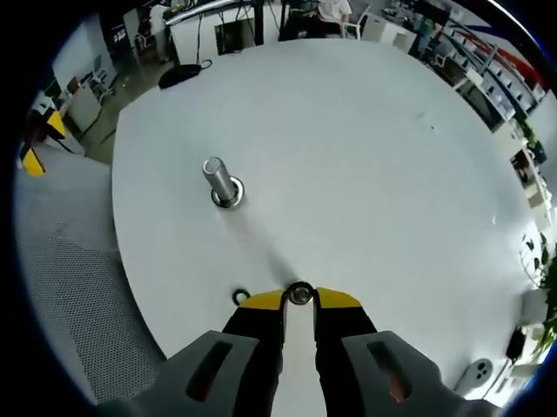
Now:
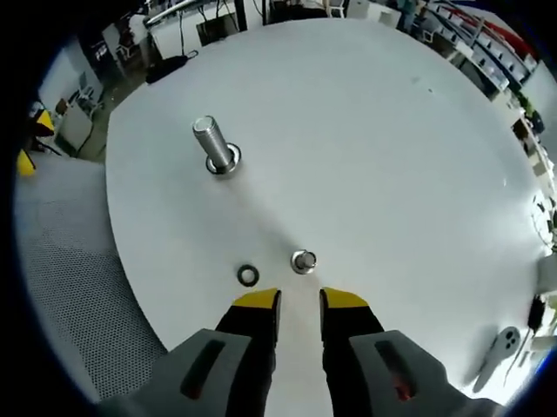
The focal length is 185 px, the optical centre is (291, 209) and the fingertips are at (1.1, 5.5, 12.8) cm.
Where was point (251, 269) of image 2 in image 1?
[245, 293]
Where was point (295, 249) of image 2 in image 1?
[287, 279]
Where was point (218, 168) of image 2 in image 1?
[223, 201]
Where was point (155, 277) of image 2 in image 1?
[157, 288]
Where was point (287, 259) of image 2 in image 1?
[279, 286]
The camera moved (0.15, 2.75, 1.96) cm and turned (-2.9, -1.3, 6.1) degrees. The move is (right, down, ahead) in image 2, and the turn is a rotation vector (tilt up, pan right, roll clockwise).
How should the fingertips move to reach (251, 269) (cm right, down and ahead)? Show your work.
Match in image 1: (245, 293)
Lens distortion: too large to triangulate
Estimated depth ≈ 14.7 cm
Right of the camera ≈ -3.4 cm
Down from the camera ≈ 5.1 cm
From the fingertips = (right, down, depth) - fingertips = (-3.4, 5.1, 14.7) - (1.1, 5.5, 12.8) = (-4.5, -0.4, 1.9) cm
Between the fingers? no
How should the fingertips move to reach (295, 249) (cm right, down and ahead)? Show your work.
Match in image 1: (287, 279)
Lens distortion: too large to triangulate
Estimated depth ≈ 15.3 cm
Right of the camera = (x - centre x) * depth / focal length = (295 - 291) * 15.3 / 185 = 0.3 cm
Down from the camera = (y - centre y) * depth / focal length = (249 - 209) * 15.3 / 185 = 3.3 cm
From the fingertips = (right, down, depth) - fingertips = (0.3, 3.3, 15.3) - (1.1, 5.5, 12.8) = (-0.8, -2.2, 2.5) cm
Between the fingers? no
